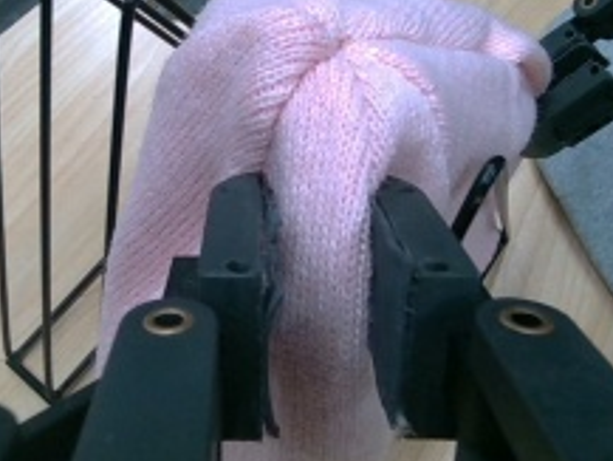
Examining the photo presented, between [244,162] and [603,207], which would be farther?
[603,207]

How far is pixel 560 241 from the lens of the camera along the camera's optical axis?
1.008 feet

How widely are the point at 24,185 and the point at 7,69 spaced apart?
0.098 metres

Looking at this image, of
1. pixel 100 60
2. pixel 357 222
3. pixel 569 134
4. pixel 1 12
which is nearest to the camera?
pixel 357 222

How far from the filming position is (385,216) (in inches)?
3.55

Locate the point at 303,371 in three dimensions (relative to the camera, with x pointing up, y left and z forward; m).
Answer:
(-0.022, 0.001, 0.097)

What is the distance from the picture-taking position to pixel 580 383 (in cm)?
6.2

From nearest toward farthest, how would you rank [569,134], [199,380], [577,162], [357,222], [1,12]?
[199,380] < [357,222] < [569,134] < [577,162] < [1,12]

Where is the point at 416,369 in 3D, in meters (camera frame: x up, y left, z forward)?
(-0.017, -0.014, 0.080)

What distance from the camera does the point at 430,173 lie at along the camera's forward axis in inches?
4.35

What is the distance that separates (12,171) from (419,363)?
1.053 ft

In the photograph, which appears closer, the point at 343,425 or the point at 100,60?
the point at 343,425

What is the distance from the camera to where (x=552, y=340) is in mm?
68

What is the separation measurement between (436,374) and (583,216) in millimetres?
252

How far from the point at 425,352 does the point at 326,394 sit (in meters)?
0.024

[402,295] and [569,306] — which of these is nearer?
[402,295]

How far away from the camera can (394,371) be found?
0.083 meters

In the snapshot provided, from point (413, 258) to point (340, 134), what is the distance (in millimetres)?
27

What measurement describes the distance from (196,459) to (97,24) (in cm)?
40.2

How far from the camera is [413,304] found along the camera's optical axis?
0.077 meters

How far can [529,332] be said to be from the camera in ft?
0.228

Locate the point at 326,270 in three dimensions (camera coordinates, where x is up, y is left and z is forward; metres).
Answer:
(-0.006, -0.003, 0.092)

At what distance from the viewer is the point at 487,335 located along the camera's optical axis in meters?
0.069
